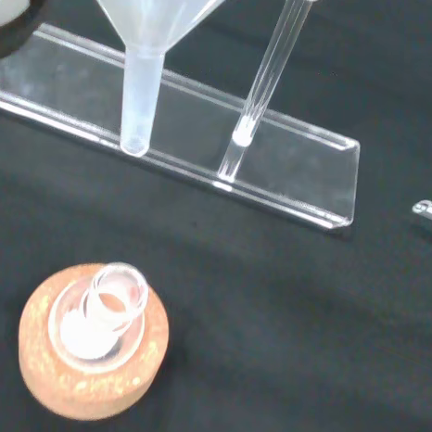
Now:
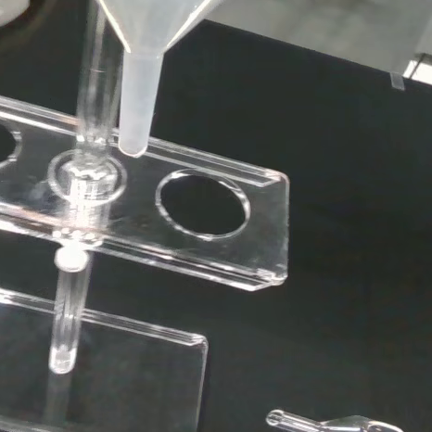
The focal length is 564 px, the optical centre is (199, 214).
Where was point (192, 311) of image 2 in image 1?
[343, 125]
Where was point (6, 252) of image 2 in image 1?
[183, 56]
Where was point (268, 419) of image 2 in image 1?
[414, 208]
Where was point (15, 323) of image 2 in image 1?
[197, 106]
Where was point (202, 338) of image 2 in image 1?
[355, 143]
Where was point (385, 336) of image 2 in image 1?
out of view
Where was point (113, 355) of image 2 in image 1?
[279, 143]
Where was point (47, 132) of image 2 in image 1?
out of view
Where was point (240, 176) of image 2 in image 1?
out of view
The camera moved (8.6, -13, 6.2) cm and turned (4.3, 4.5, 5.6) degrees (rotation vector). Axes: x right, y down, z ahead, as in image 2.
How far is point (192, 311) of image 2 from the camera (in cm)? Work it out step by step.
In image 1: (343, 125)
Lens distortion: small
With the camera's turn undone = (343, 125) rotated by (-4.3, -4.5, -5.6) degrees = (289, 158)
Parallax in y = 158 − 311 = -153 px
Pixels from centre = 158 − 214 = -56 px
Depth = (focal length × move down − pixels from centre × move ahead) ÷ parallax = (564 × (-13) − (-56) × 6.2) ÷ (-153) = (-7332 − (-347.2)) ÷ (-153) = -6984.8 ÷ (-153) = 45.7 cm
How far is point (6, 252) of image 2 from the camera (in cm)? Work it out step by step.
In image 1: (183, 56)
Lens distortion: small
With the camera's turn undone = (183, 56) rotated by (-4.3, -4.5, -5.6) degrees = (126, 104)
Parallax in y = 104 − 252 = -148 px
Pixels from centre = 104 − 214 = -110 px
Depth = (focal length × move down − pixels from centre × move ahead) ÷ parallax = (564 × (-13) − (-110) × 6.2) ÷ (-148) = (-7332 − (-682)) ÷ (-148) = -6650 ÷ (-148) = 44.9 cm
